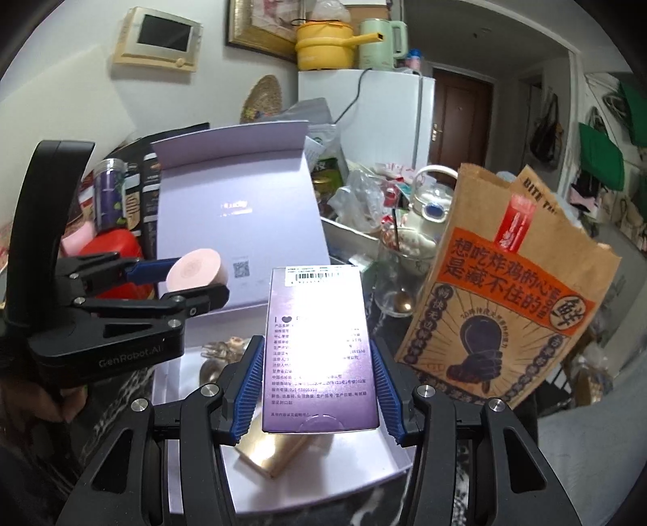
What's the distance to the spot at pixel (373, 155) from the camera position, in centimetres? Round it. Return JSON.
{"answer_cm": 82}
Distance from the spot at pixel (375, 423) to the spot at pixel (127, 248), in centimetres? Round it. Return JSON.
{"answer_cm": 31}
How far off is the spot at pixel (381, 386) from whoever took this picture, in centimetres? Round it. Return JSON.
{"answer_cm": 9}
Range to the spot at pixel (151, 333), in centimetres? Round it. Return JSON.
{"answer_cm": 9}
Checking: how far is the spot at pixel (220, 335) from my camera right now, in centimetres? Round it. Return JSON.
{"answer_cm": 30}
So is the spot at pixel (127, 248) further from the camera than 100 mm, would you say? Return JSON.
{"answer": true}
